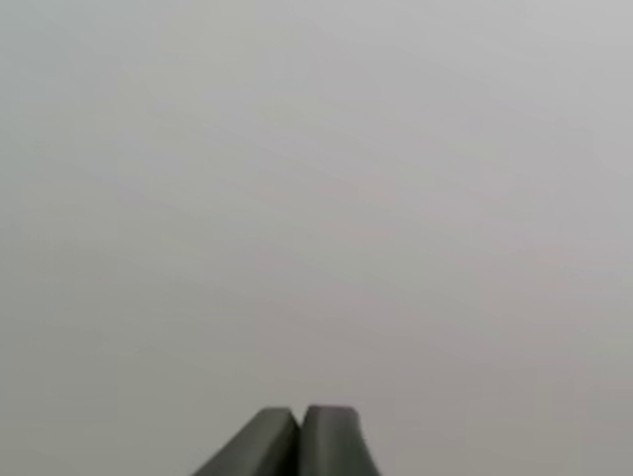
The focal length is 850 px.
Along the viewing direction, how far away is point 72,144? Tell me briefly.
0.634 m, roughly.

Looking at this photo, what's the depth of point 518,403? Answer in a sentence.
I'd say 0.579 m.

What depth would a depth sensor at the camera report for point 590,468? Tell me briefly.
Roughly 0.572 m from the viewpoint.

What depth does the camera see point 105,61 at? Tell me briefly.
Somewhere near 0.626 m.

So how far is point 318,320 from point 72,144? Tell me briefly.
Around 0.222 m.

So how far away from us is point 525,196 in this picture? Tell me briefly.
Estimated at 0.572 m.

